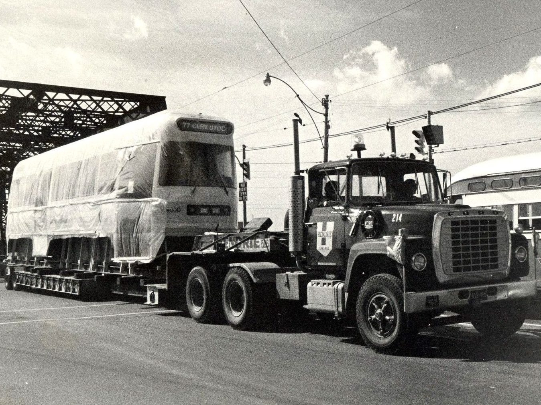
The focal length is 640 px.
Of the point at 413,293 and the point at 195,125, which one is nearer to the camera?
the point at 413,293

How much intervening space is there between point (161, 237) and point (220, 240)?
184 cm

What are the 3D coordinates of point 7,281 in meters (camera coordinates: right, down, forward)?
(-9.43, 2.82, 22.97)

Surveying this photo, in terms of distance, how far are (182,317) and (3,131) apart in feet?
99.3

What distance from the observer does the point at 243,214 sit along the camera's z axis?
33281 millimetres

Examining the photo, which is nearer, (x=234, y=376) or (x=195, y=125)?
(x=234, y=376)

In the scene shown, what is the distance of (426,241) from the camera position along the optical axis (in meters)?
8.04

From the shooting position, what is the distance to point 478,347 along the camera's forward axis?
341 inches

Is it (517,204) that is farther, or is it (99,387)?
(517,204)

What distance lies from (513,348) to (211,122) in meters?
8.42

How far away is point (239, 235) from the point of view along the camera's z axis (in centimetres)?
1199

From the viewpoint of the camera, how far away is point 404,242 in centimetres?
781

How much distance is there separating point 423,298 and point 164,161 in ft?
24.8

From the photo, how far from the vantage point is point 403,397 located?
5996mm

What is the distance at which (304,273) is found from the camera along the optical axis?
33.2 feet

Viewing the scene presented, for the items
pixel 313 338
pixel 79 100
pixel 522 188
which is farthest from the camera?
pixel 79 100

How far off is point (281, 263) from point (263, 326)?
136 cm

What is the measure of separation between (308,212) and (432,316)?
8.62 ft

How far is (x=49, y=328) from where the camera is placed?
1136 centimetres

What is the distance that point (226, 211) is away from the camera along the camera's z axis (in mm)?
14555

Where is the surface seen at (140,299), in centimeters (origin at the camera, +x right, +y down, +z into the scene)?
(-348, 261, 1712)

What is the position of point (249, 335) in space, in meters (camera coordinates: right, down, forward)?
(-0.34, 2.13, 10.25)

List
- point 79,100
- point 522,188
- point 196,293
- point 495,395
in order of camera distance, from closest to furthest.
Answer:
point 495,395
point 196,293
point 522,188
point 79,100
